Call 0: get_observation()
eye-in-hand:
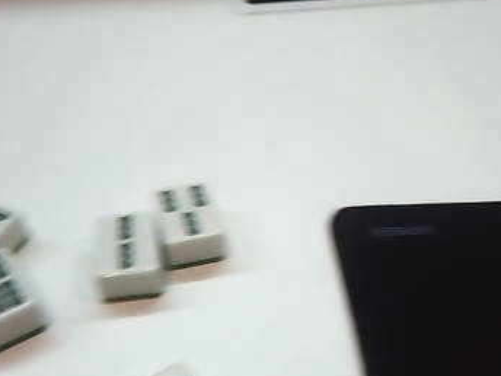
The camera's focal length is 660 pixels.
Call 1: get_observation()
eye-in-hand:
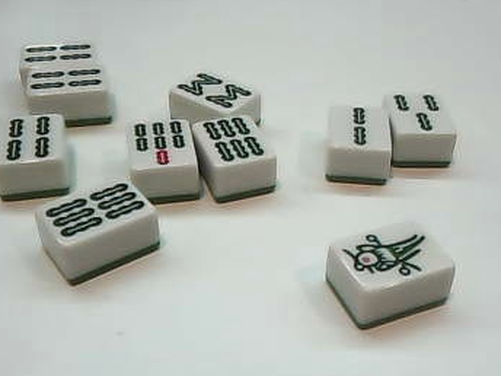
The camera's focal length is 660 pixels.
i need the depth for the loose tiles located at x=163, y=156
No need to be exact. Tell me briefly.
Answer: Maybe 0.33 m.
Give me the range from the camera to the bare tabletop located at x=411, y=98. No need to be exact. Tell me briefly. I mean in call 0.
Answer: That's 0.48 m.
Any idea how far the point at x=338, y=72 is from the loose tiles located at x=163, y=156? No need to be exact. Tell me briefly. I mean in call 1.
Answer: Roughly 0.17 m.
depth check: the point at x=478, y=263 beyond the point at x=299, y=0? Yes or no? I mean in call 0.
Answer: No.
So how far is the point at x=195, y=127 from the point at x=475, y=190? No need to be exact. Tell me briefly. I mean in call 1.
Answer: Straight line: 0.15 m.
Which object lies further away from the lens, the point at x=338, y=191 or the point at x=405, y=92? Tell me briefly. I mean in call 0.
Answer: The farther one is the point at x=405, y=92.
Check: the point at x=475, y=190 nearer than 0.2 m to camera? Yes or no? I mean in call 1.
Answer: No.
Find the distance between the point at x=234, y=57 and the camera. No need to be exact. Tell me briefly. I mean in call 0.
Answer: It's 0.52 m away.
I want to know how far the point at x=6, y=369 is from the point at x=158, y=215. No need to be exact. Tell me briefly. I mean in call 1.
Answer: roughly 0.09 m
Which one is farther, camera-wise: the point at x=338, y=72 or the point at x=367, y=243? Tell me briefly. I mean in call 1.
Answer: The point at x=338, y=72 is further.
